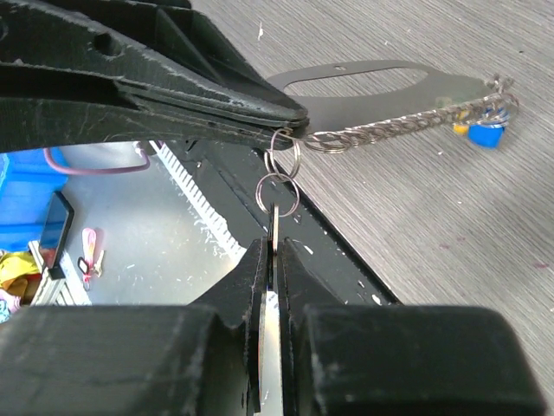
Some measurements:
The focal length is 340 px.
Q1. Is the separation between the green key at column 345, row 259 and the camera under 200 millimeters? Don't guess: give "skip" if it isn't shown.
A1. skip

Q2. What's the range from the camera to the surface at column 359, row 263 in millimetres? A rough figure will do.
A2. 362

Q3. Work out how far the flat slotted silver plate at column 372, row 86 is from the camera's viewpoint. Measure in millimetres. A rough figure will do. Don't guess: give "skip" if it isn't shown.
A3. 350

